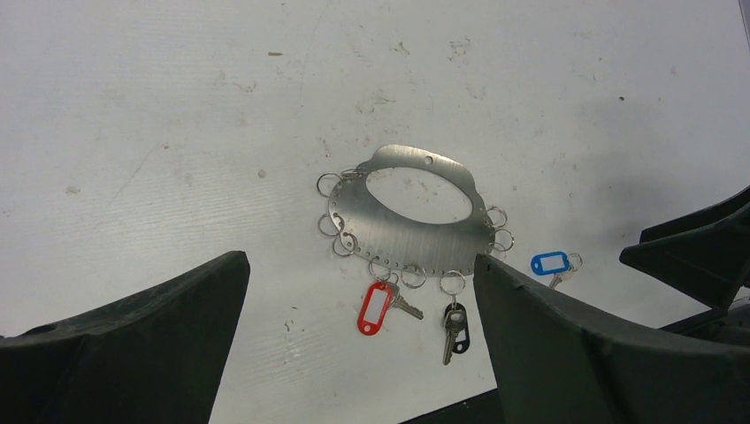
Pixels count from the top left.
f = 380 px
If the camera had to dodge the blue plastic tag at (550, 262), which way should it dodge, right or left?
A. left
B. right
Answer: A
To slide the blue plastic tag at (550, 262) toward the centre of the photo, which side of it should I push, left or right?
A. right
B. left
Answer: A
